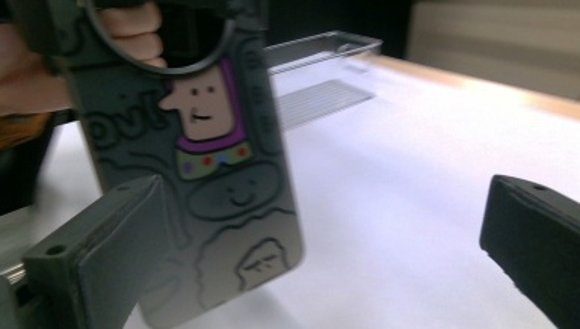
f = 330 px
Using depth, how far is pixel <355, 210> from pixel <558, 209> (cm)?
19.7 centimetres
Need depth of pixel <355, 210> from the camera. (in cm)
26.7 centimetres
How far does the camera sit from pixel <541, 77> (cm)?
127.4 centimetres
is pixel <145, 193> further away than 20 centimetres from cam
no
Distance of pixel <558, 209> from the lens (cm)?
7.1 centimetres
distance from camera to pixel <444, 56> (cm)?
155.0 centimetres
